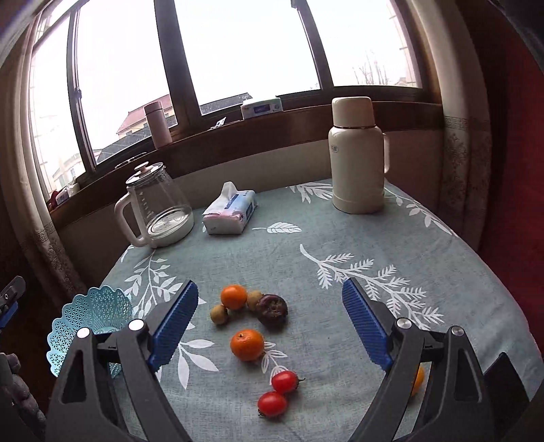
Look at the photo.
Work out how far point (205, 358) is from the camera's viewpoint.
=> ~0.223 meters
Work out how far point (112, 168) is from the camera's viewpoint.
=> ~0.691 meters
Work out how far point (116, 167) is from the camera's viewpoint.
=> ~0.623 meters
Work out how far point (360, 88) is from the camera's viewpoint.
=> ~0.639 meters
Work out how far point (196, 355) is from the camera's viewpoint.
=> ~0.228 meters
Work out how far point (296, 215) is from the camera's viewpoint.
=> ~0.471 meters
